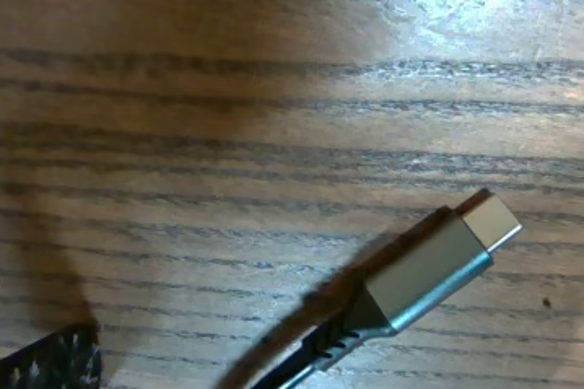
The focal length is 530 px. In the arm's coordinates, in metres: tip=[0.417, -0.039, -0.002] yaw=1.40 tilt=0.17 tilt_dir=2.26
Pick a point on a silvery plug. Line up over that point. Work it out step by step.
Silvery plug: pixel (438, 267)
Going straight down, the gripper lands at: (351, 345)
Error right in the image ≈ 0.016 m
Error up in the image ≈ 0.016 m
Image right, in the arm's axes = (cos(yaw), sin(yaw)) = (cos(1.40), sin(1.40)) = (0.170, 0.985)
Image up, in the arm's axes = (-sin(yaw), cos(yaw)) = (-0.985, 0.170)
Move = error right × image right + error up × image up = 0.016 × (0.170, 0.985) + 0.016 × (-0.985, 0.170) = (-0.013, 0.018) m
Goal = tip + move = (0.417, -0.039) + (-0.013, 0.018) = (0.404, -0.021) m
Distance to move = √((-0.013)² + 0.018²) = 0.022 m
Lined up to begin with (within 0.02 m)? 0.022 ≥ 0.02, so no
